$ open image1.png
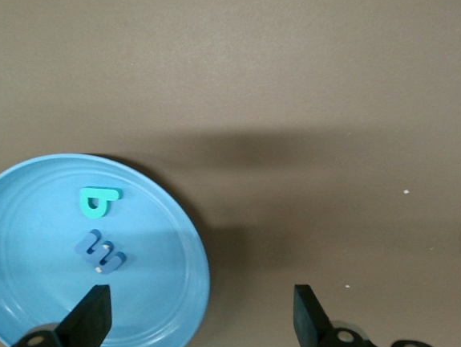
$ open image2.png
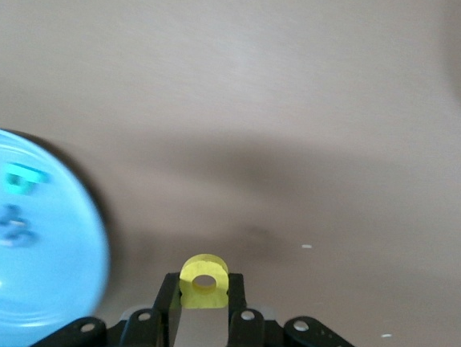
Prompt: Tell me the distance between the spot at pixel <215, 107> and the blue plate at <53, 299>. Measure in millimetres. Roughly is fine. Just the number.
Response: 223

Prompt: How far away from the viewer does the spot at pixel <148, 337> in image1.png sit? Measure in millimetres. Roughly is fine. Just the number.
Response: 267

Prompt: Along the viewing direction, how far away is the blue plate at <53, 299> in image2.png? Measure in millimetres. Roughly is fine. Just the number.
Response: 272

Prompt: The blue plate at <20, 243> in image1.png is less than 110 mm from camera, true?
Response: no

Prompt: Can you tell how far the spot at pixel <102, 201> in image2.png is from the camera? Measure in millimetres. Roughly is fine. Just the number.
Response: 260

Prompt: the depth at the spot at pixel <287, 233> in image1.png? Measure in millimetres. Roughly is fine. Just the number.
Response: 255

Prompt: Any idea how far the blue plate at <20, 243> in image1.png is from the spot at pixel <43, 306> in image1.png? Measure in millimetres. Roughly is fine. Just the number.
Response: 62

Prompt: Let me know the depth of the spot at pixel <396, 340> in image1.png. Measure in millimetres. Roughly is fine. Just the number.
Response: 277

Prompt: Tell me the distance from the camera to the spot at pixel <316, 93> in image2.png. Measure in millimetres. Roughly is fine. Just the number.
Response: 235

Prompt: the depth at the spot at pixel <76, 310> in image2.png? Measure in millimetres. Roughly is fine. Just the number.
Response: 263

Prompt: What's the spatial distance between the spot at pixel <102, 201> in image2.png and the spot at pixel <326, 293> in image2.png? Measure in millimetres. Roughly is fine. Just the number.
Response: 209

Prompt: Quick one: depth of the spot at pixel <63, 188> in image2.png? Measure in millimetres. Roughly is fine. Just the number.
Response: 247

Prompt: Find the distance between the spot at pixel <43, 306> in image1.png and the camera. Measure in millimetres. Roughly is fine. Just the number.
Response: 265

